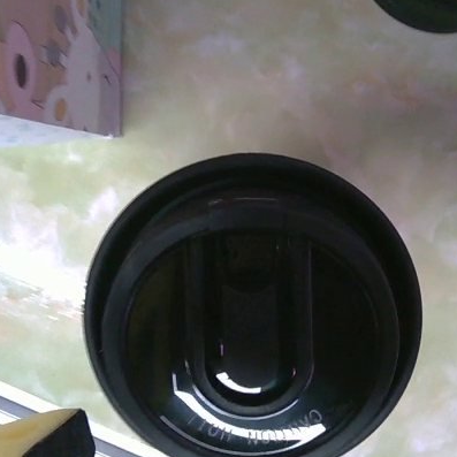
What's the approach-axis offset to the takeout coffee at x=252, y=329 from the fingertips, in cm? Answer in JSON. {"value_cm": 1.8}
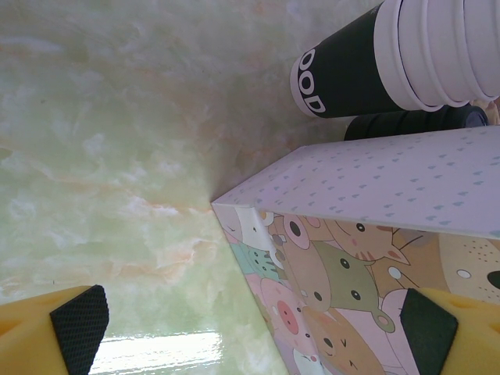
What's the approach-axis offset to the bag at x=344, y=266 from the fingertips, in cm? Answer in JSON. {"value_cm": 4.8}
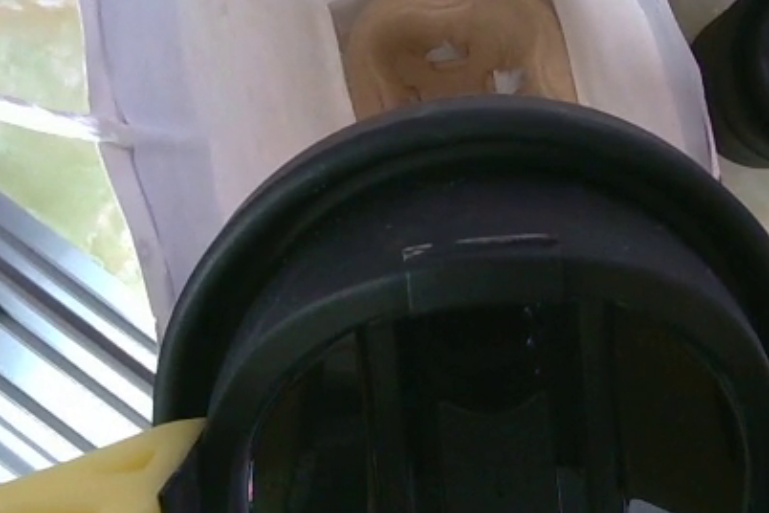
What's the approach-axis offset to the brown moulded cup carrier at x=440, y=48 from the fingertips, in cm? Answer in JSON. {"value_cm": 31.2}
